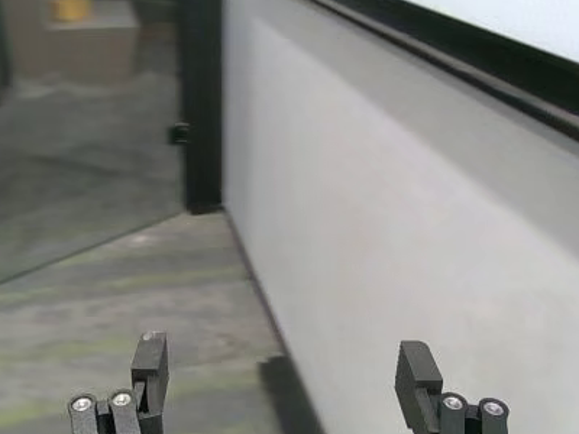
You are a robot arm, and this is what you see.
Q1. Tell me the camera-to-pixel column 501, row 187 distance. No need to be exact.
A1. About 633 millimetres.

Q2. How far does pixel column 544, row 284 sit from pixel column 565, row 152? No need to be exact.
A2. About 130 millimetres.

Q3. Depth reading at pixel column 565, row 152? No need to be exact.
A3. About 540 millimetres.

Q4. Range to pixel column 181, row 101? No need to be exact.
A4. About 2020 millimetres.

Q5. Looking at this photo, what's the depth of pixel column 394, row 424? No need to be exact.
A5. About 982 millimetres.

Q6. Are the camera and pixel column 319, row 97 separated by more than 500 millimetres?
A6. Yes.

